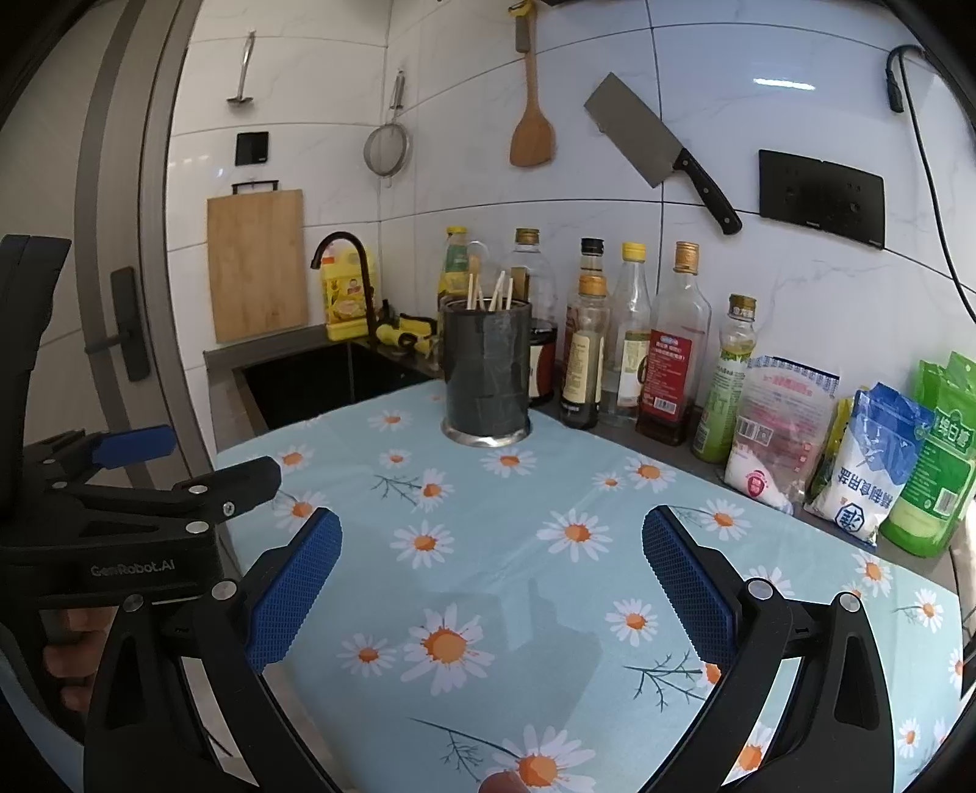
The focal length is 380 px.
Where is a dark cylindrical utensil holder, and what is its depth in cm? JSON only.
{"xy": [486, 345], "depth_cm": 41.0}
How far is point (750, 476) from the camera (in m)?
0.335
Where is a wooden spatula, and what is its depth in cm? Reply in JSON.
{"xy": [534, 141], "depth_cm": 51.2}
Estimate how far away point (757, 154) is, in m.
0.288
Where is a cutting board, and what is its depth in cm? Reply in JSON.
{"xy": [255, 243], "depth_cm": 72.1}
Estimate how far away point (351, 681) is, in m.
0.178
